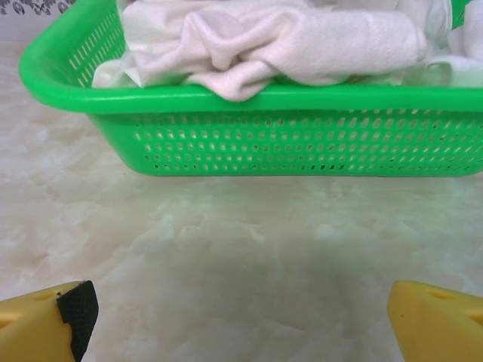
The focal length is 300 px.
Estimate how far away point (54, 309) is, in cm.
7.5
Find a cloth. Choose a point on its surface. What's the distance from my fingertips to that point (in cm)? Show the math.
Where the fingertips would meet: pixel (243, 296), depth ≈ 9.3 cm
Cloth: pixel (229, 47), depth ≈ 12.8 cm
Forward = object depth - fingertip depth = 12.8 - 9.3 = 3.5 cm
Right of the fingertips ≈ -0.6 cm
Down from the fingertips ≈ -9.5 cm
Total distance = sqrt(forward^2 + right^2 + down^2) = sqrt(3.5^2 + (-0.6)^2 + (-9.5)^2) = 10.1 cm
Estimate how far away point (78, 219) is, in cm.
21.4
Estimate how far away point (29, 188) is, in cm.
23.4
